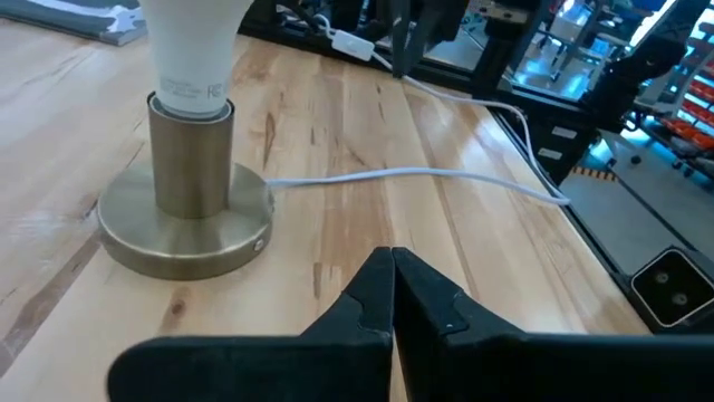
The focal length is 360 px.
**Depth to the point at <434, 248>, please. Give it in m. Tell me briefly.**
0.271 m.

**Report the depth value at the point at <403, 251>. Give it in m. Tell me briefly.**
Depth: 0.103 m.

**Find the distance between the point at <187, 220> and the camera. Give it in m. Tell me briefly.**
Close to 0.204 m.

